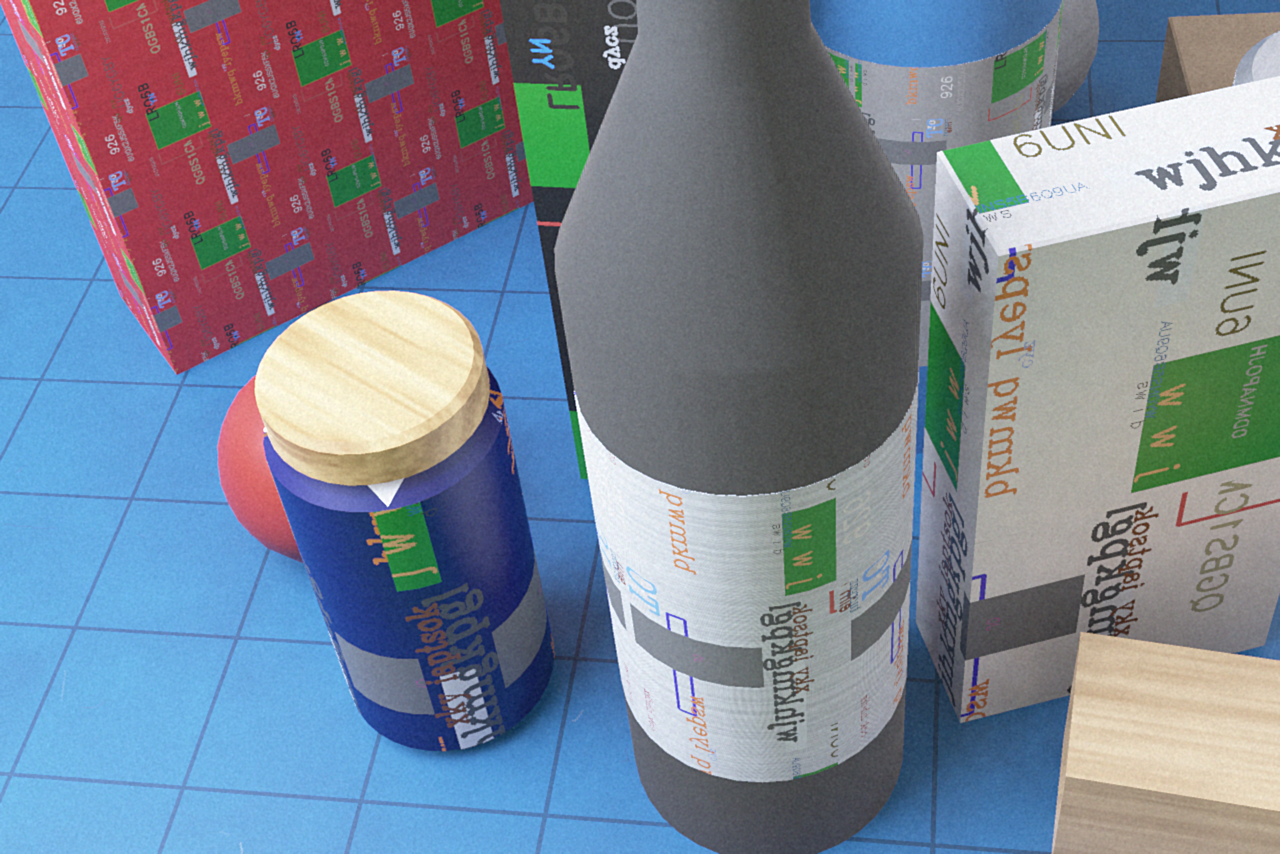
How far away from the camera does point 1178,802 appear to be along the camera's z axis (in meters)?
0.420

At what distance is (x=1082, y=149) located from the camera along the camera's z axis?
386 mm

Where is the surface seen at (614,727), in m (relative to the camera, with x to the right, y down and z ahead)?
(-0.007, 0.086, 0.502)

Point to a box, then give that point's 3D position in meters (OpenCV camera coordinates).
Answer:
[1102, 394], at (0.107, -0.008, 0.406)

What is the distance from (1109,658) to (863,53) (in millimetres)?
169

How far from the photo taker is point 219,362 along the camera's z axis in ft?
2.043

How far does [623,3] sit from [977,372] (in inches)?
4.99

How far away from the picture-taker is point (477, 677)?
1.558 feet

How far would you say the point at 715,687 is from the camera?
41.3 cm

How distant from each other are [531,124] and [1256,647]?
0.254 metres

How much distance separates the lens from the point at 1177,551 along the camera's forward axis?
0.458 metres

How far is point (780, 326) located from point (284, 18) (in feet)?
0.952

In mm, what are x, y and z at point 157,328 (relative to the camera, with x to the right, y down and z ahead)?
(-167, -34, 604)

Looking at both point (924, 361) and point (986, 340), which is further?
point (924, 361)

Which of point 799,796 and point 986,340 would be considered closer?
point 986,340

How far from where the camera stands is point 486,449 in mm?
429

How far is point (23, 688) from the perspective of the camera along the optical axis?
20.89 inches

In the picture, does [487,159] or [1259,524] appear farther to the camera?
[487,159]
